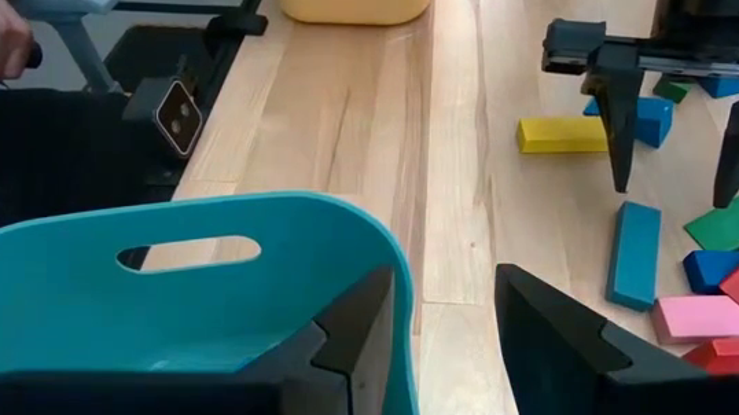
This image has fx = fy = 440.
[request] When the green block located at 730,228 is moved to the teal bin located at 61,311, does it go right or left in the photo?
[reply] Left
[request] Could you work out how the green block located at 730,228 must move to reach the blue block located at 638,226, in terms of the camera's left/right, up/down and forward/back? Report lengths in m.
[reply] Left: 0.06 meters, up: 0.00 meters, back: 0.00 meters
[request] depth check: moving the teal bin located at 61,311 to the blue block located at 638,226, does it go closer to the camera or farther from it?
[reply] Farther
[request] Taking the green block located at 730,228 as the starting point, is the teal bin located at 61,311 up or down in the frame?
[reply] Down
